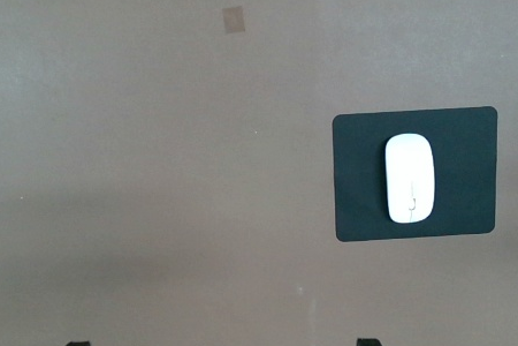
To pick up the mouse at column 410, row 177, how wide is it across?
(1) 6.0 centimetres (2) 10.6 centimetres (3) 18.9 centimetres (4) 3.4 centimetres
1
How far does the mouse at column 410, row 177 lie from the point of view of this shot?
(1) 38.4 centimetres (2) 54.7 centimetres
2
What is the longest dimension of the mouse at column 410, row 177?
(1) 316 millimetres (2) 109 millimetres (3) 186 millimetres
2
